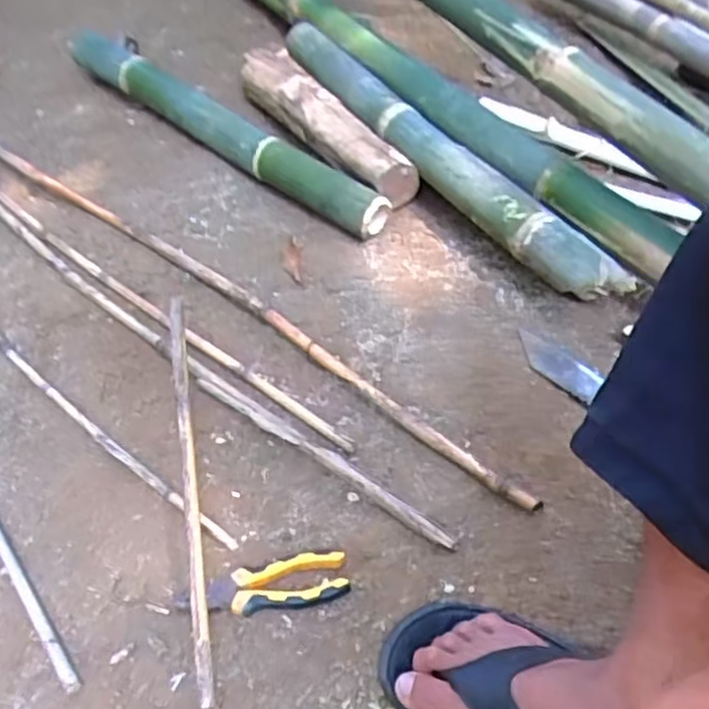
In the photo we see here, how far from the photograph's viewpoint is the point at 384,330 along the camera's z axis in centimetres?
86.3

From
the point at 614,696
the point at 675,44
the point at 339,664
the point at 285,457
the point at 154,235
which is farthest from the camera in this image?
the point at 675,44

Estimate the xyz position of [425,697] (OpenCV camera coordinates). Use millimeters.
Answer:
(57, 276, 555)

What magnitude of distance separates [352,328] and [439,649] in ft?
1.336

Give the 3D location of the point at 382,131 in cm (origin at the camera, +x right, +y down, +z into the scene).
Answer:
(4.1, -33.1, 102.0)

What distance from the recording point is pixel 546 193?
0.929 m

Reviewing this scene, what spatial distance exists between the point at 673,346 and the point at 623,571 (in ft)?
1.134

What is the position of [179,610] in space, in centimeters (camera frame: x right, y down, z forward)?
(-15.8, 23.1, 62.2)

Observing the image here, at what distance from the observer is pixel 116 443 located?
2.481ft

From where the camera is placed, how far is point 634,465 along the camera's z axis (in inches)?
16.68

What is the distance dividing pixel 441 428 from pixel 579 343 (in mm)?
228

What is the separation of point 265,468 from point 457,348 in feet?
0.899

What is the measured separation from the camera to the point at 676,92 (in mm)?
1240

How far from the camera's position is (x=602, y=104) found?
83.6 cm

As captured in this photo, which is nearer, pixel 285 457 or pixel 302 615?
pixel 302 615

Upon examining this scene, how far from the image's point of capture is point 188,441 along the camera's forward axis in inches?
23.38

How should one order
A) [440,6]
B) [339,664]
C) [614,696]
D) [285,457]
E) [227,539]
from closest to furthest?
[614,696]
[339,664]
[227,539]
[285,457]
[440,6]

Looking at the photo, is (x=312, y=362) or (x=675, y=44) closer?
(x=312, y=362)

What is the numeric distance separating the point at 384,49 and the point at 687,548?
101.7cm

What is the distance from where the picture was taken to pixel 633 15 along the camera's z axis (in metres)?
1.319

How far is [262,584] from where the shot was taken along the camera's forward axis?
633mm

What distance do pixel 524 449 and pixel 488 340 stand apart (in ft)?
0.512

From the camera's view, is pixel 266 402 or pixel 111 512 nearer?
pixel 111 512
